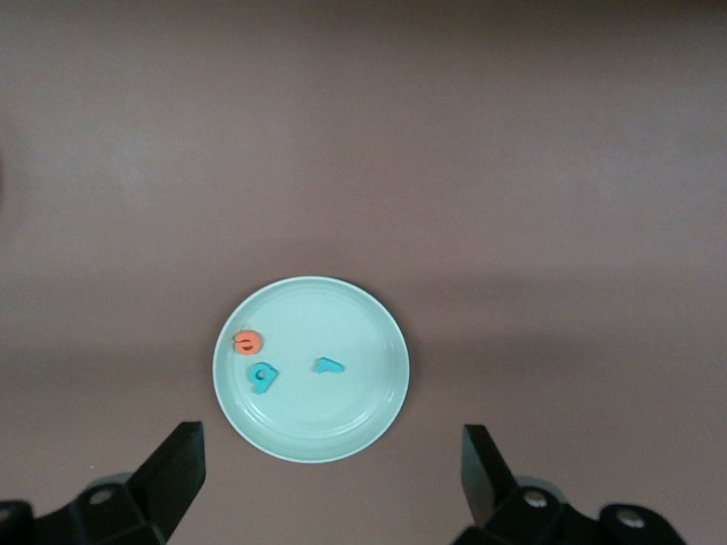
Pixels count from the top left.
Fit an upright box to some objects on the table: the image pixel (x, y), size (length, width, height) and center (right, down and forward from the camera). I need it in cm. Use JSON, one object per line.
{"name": "light turquoise plate", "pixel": [329, 376], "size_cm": [19.4, 19.4, 2.0], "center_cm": [-5.4, 10.3, 46.2]}

